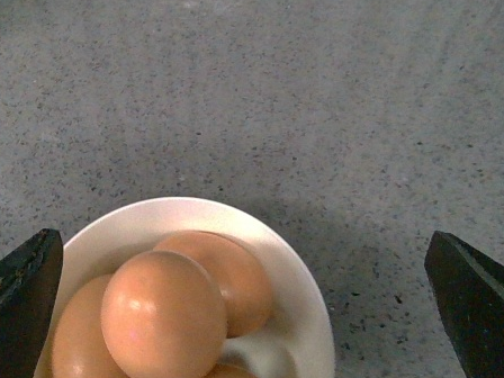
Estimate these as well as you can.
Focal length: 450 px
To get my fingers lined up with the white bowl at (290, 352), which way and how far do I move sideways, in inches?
right 1.2 in
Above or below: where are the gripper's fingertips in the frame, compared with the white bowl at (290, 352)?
above
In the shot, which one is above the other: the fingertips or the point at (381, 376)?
the fingertips
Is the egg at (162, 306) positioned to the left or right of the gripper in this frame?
left
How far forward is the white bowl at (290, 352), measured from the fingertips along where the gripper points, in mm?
roughly 41 mm
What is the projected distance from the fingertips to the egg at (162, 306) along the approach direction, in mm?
roughly 20 mm
